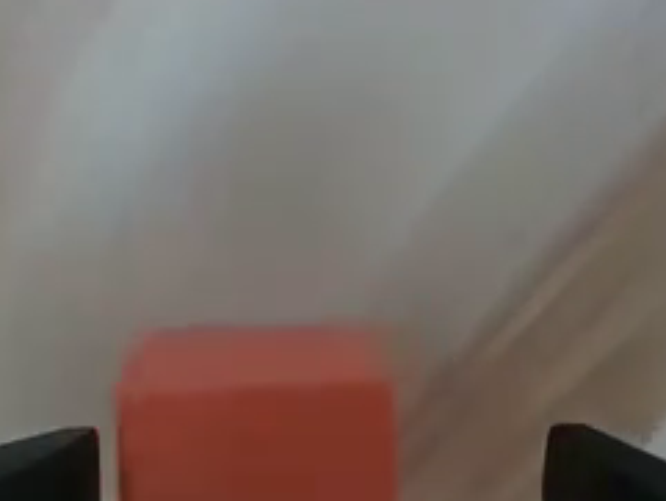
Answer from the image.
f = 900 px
additional distance the surface at (620, 222) beyond the orange cube at (255, 485) ... 3.4cm
the surface at (247, 23) depth value ... 12.0cm
measured depth of the surface at (617, 308) ... 12.9cm
